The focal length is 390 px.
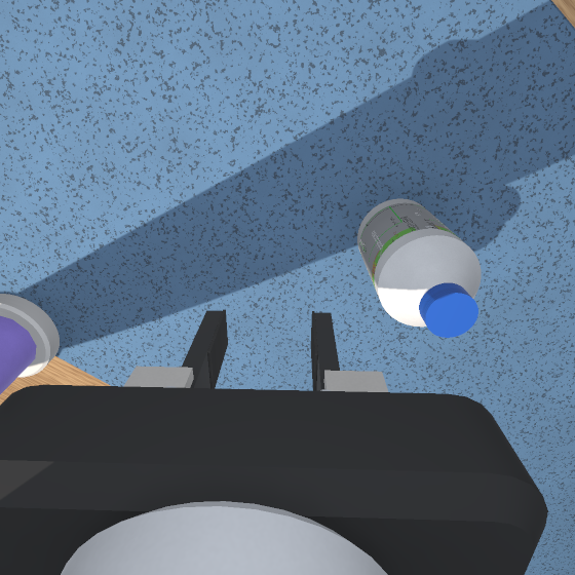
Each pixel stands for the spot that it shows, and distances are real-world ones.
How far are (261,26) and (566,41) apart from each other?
221 millimetres

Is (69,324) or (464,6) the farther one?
(69,324)

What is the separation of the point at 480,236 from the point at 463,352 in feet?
0.415

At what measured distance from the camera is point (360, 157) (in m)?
0.322

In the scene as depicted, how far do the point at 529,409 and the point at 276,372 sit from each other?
0.287 meters

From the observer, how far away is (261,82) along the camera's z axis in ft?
0.980

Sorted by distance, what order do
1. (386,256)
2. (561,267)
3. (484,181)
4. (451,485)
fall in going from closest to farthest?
(451,485), (386,256), (484,181), (561,267)

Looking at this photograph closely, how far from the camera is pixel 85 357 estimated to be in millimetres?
417

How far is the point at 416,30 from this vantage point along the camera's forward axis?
0.282m

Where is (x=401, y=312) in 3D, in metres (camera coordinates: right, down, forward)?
(0.076, 0.017, 0.260)

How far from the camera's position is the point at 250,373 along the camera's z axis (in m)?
0.422

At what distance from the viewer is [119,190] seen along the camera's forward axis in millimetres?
337

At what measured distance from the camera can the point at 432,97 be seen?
301 mm

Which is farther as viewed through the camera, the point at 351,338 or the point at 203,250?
the point at 351,338

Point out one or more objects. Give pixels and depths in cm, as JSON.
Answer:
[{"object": "bottle", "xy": [420, 268], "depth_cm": 24.2}]

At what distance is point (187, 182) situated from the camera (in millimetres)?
333

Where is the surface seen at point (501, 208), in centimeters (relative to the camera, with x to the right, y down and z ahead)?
(18.5, -6.8, 33.9)

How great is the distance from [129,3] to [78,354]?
325 mm
